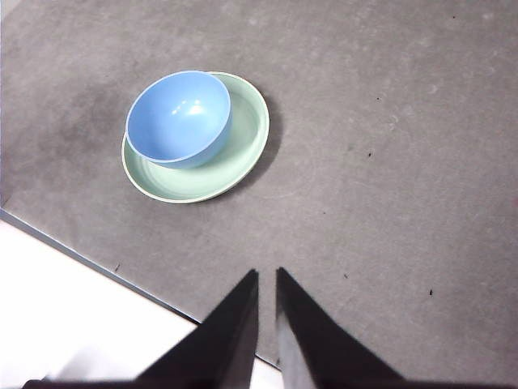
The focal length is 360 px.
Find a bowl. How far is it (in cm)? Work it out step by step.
Pixel: (179, 121)
Edges: (127, 119), (231, 119)
Span in pixels = 231 − 127 = 104 px
Real span ≈ 13.2 cm
Depth = focal length × real span ÷ span in pixels = 360 × 13.2 ÷ 104 = 45.7 cm
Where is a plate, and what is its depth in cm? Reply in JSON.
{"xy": [197, 184], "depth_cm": 45.6}
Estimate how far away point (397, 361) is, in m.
0.34
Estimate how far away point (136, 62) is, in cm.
58.7
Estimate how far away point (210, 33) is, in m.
0.58
